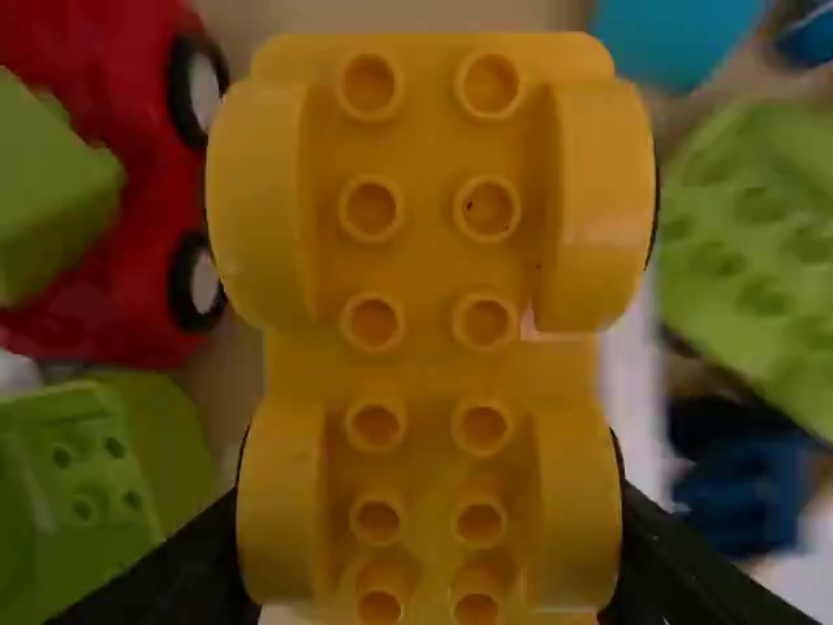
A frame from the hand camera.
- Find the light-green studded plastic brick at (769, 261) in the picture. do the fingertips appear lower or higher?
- Lower
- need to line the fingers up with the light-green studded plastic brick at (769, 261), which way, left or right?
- Right
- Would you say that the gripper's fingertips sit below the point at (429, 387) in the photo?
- Yes
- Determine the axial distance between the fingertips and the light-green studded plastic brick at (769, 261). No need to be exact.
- 4 centimeters
